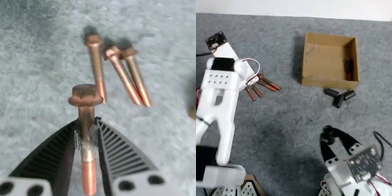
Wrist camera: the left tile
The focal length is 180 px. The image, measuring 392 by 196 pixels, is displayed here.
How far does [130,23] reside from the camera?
0.203m

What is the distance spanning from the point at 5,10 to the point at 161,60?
0.574ft

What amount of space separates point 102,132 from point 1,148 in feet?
0.489

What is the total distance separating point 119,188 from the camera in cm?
7.2

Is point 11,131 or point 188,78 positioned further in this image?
point 188,78

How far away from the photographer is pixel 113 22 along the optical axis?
0.655 feet

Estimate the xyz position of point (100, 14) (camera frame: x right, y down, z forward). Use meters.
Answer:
(0.002, -0.088, 0.195)

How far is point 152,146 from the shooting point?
23.9 cm

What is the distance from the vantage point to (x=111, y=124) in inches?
8.75

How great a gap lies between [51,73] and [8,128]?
7.8cm

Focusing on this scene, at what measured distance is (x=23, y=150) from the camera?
0.208 metres

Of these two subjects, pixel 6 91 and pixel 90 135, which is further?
pixel 6 91

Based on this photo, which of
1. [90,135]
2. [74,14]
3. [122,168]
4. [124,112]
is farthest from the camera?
[124,112]

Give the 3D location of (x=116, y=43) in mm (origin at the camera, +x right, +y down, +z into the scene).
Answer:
(20, -60, 205)

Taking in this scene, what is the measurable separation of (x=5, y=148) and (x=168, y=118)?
0.196 meters

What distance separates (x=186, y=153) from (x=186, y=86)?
0.091 m

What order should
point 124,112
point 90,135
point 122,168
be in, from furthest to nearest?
point 124,112 > point 90,135 > point 122,168

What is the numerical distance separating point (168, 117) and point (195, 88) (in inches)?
1.91

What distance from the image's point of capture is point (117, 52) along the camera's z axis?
0.193 metres

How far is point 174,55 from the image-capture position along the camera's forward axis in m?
0.221

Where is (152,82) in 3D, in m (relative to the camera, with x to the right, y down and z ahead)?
(0.065, -0.019, 0.222)

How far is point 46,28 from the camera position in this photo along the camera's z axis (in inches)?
7.39

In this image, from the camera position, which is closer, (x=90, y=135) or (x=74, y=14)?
(x=90, y=135)
